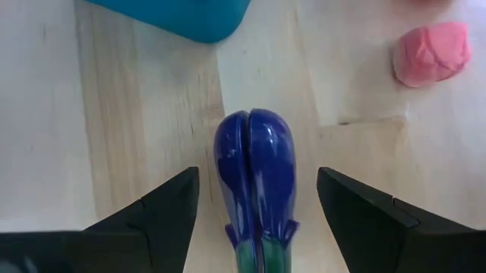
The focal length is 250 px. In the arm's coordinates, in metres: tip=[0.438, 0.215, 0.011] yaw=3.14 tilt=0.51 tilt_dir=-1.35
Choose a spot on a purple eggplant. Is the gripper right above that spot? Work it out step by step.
Purple eggplant: pixel (254, 178)
Going straight down, the gripper lands at: (265, 178)
Gap right in the picture ~ -0.004 m
Gap up in the picture ~ 0.000 m
Picture right, in the arm's axes = (cos(yaw), sin(yaw)) = (cos(3.14), sin(3.14)) = (-1.000, 0.002)
Picture up, in the arm's axes = (-sin(yaw), cos(yaw)) = (-0.002, -1.000)
Move = gap right * picture right + gap up * picture up = -0.004 * (-1.000, 0.002) + 0.000 * (-0.002, -1.000) = (0.004, 0.000) m
Goal = tip + move = (0.438, 0.215) + (0.004, 0.000) = (0.442, 0.215) m
Distance to move = sqrt(0.004**2 + 0.000**2) = 0.004 m
Lined up (within 0.02 m)? 0.004 < 0.02, so yes
